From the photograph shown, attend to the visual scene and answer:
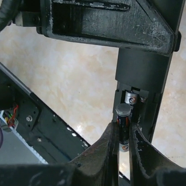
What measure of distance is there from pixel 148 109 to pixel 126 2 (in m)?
0.076

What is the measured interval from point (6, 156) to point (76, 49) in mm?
365

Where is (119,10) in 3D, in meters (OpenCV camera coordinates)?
(0.016, -0.050, 0.118)

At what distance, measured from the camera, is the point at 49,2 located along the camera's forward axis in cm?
12.9

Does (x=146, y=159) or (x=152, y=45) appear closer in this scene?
(x=146, y=159)

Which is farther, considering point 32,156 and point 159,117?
point 32,156

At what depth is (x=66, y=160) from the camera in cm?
43.8

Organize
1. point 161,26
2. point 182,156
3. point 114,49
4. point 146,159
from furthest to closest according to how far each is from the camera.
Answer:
1. point 114,49
2. point 182,156
3. point 161,26
4. point 146,159

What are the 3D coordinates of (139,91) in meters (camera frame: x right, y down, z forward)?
(0.035, -0.002, 0.145)

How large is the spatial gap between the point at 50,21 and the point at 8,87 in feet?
1.325

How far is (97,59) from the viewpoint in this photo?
0.367 metres

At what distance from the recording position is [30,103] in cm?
47.6

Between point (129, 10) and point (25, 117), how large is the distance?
429 millimetres

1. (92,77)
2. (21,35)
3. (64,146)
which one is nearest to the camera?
(92,77)

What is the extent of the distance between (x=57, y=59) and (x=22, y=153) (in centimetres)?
26.9

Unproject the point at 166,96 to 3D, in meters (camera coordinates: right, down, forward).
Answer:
(0.118, 0.006, 0.300)

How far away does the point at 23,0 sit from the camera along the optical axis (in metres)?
0.135

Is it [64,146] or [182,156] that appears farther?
[64,146]

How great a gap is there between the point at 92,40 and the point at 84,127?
0.973 ft

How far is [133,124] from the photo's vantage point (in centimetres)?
12.9

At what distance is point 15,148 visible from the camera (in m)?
0.539

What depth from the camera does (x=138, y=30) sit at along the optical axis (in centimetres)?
11.7

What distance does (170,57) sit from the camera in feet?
0.418
